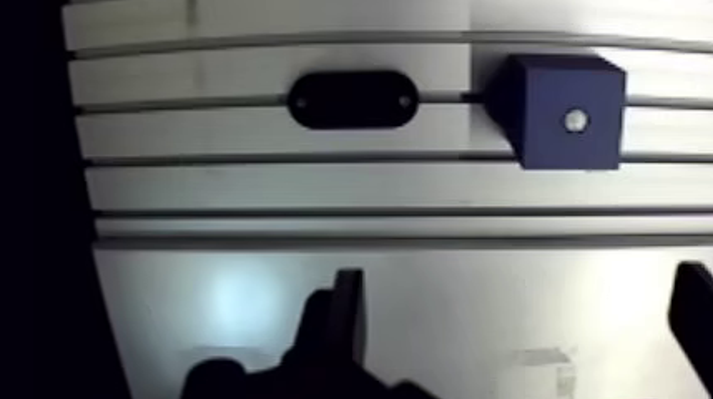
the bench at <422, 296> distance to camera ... 56 cm
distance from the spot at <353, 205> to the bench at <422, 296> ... 10 cm
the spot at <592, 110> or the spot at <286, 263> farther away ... the spot at <286, 263>
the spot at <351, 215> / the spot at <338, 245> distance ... 3 cm
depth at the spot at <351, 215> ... 55 cm
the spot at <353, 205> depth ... 55 cm
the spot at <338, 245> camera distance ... 56 cm
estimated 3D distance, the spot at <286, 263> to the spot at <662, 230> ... 34 cm
